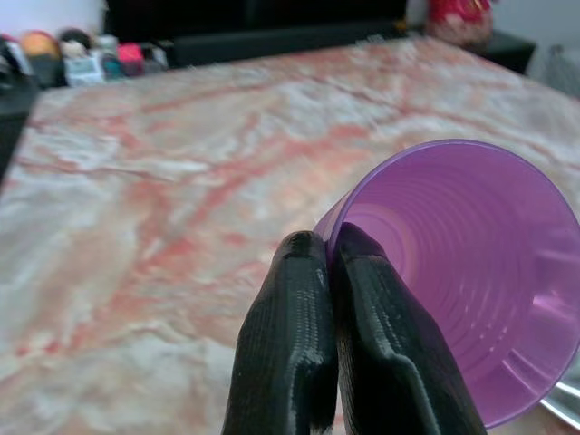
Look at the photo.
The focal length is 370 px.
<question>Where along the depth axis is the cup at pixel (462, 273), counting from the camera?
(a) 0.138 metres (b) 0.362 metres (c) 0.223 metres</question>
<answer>(a) 0.138 metres</answer>
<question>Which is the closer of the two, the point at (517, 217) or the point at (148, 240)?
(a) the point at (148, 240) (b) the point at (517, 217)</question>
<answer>(b) the point at (517, 217)</answer>
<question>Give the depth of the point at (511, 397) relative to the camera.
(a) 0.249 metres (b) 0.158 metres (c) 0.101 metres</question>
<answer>(c) 0.101 metres</answer>
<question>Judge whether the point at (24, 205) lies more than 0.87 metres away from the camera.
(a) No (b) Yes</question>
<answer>(a) No</answer>
